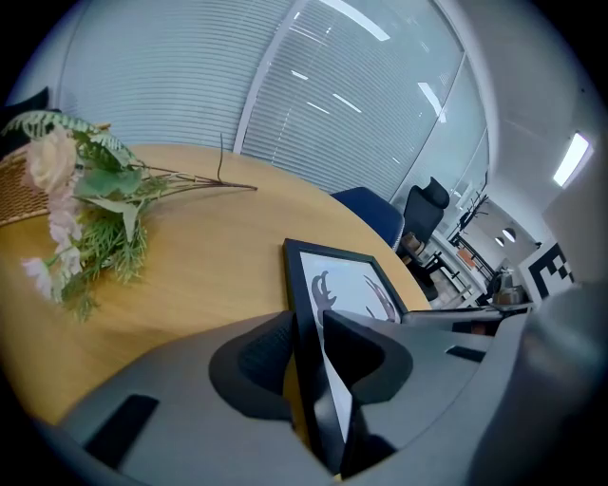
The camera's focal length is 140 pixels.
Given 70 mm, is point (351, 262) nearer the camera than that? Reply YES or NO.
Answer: NO
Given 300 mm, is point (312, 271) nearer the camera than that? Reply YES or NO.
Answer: YES
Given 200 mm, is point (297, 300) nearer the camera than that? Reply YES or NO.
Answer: YES
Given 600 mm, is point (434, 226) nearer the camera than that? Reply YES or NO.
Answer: NO
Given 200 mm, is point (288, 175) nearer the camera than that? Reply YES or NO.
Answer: NO
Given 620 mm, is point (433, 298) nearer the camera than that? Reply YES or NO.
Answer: NO
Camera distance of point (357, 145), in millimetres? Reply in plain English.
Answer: Roughly 631 mm.
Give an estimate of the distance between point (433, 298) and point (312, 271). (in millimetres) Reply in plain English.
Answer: 1235 mm or so.
